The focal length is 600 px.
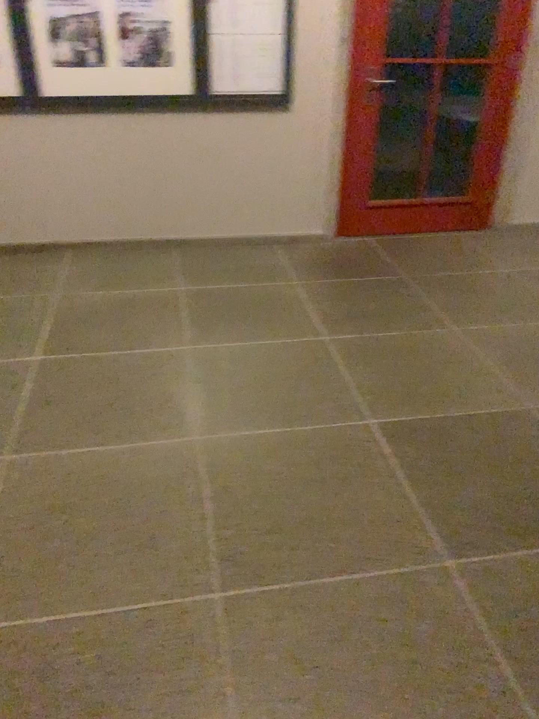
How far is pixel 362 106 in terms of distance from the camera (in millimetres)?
3779

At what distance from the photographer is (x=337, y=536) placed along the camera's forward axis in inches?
71.4

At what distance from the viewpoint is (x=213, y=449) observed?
7.10 feet

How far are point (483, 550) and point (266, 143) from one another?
2.81 meters

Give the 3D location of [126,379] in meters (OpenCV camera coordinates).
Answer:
(-0.61, 0.12, 2.55)

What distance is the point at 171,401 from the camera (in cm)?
241

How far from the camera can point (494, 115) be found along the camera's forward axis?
3990mm

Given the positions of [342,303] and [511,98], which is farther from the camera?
[511,98]

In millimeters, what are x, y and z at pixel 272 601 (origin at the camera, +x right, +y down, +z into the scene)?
(11, 671, 1608)

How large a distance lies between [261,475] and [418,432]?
0.64 metres

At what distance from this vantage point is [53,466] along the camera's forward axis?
2055 mm

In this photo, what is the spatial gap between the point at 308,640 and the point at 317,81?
125 inches

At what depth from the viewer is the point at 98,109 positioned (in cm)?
349

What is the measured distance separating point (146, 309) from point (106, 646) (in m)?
1.92

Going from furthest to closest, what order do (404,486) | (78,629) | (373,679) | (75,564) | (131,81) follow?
(131,81) → (404,486) → (75,564) → (78,629) → (373,679)

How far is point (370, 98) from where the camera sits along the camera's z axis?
378 centimetres

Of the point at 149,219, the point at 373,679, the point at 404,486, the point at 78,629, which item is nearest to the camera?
the point at 373,679

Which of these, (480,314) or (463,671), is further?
(480,314)

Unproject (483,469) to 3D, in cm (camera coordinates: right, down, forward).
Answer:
(75, 41, 209)

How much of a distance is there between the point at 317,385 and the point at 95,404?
0.92 m

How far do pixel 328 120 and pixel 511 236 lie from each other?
5.15 ft

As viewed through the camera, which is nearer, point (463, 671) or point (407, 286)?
point (463, 671)

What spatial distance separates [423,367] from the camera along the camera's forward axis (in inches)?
105
